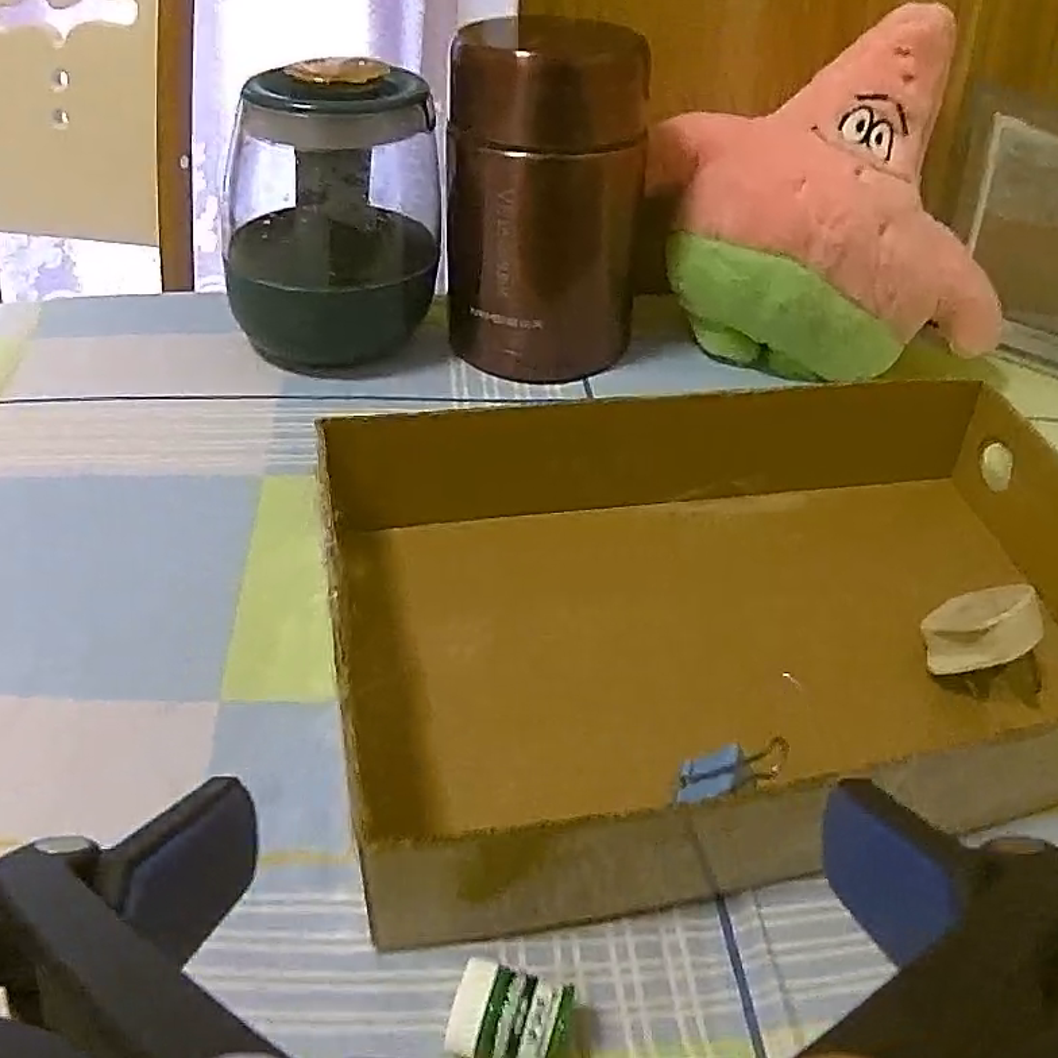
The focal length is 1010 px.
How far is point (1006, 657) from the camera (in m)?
0.371
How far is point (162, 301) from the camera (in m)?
0.610
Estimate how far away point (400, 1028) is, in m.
0.280
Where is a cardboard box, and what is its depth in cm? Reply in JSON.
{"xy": [572, 599], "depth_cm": 42.7}
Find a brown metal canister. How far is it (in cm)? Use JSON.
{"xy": [543, 95], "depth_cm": 47.1}
